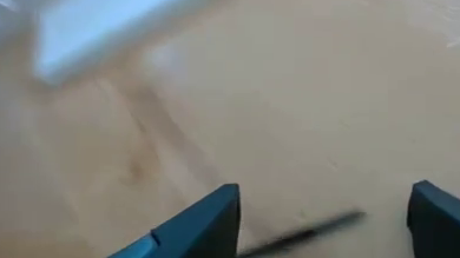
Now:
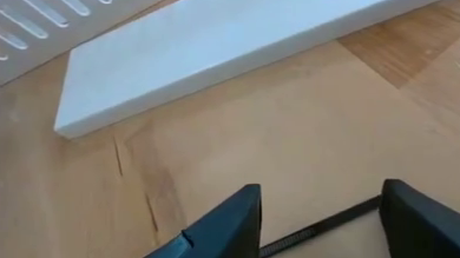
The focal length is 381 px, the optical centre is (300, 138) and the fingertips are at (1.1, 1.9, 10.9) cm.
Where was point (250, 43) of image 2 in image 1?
out of view
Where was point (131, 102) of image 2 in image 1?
[108, 32]
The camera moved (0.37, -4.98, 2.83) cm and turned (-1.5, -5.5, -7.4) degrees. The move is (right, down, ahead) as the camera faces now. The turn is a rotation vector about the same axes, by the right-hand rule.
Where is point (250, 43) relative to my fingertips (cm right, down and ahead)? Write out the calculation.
Same point in image 1: out of view, so can't triangulate
Depth ≈ 15.1 cm
Right of the camera = (x - centre x) · depth / focal length = (250 - 300) · 15.1 / 381 = -2.0 cm
Down from the camera = (y - centre y) · depth / focal length = (43 - 138) · 15.1 / 381 = -3.8 cm
From the fingertips = (right, down, depth) - fingertips = (-2.0, -3.8, 15.1) - (1.1, 1.9, 10.9) = (-3.1, -5.7, 4.2) cm
Is that point where the fingertips would close? no
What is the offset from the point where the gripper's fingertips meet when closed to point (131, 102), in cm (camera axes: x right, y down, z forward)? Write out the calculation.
Same point in image 1: (108, 32)
Lens distortion: small
With the camera's turn undone = (108, 32) rotated by (1.5, 5.5, 7.4) degrees = (166, 5)
Disparity in y = 5 - 102 = -97 px
Pixels from centre = 5 - 138 = -133 px
Depth = (focal length · move down - pixels from centre · move ahead) / disparity = (381 · (-4.98) - (-133) · 2.83) / (-97) = (-1897.38 - (-376.39)) / (-97) = -1520.99 / (-97) = 15.7 cm
Right of the camera = (x - centre x) · depth / focal length = (131 - 300) · 15.7 / 381 = -7.0 cm
Down from the camera = (y - centre y) · depth / focal length = (102 - 138) · 15.7 / 381 = -1.5 cm
From the fingertips = (right, down, depth) - fingertips = (-7.0, -1.5, 15.7) - (1.1, 1.9, 10.9) = (-8.1, -3.4, 4.8) cm
Is that point where the fingertips would close? no
